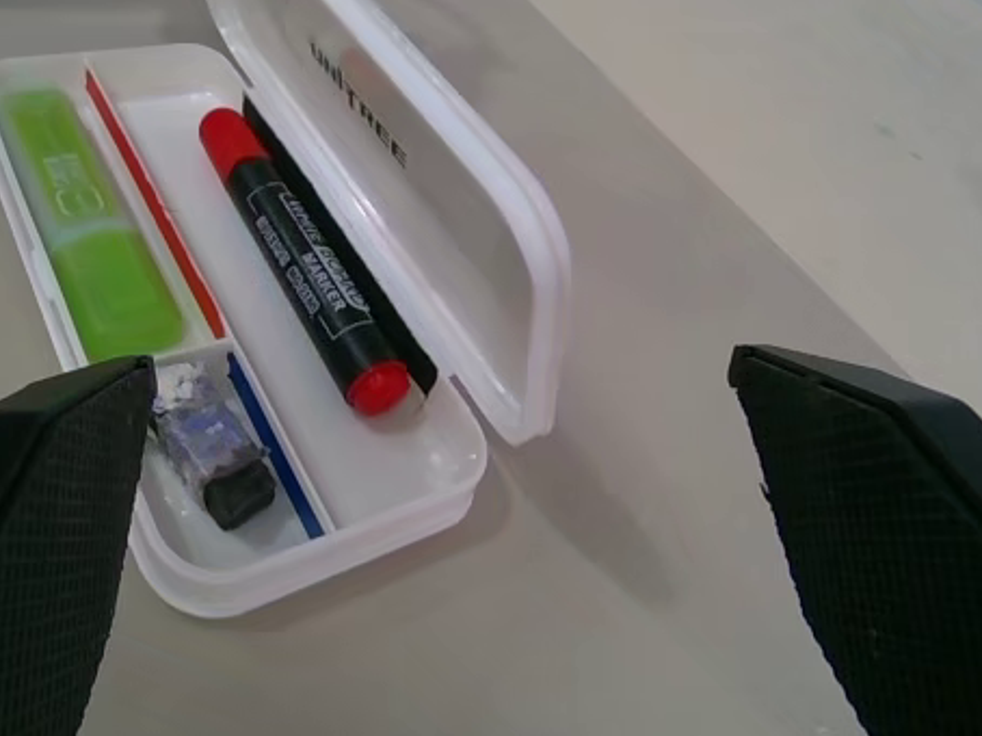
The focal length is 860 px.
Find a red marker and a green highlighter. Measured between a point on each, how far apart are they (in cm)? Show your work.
Red marker: at (362, 362), depth ≈ 21.8 cm
Green highlighter: at (122, 308), depth ≈ 21.8 cm
Gap in the image plane ≈ 6.3 cm
Depth gap = 21.8 − 21.8 = 0.0 cm
Total distance = √(gap in the image plane² + depth gap²) = √(6.3² + 0.0²) = 6.3 cm
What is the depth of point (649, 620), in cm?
20.0
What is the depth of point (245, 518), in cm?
19.6
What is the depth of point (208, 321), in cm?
22.5
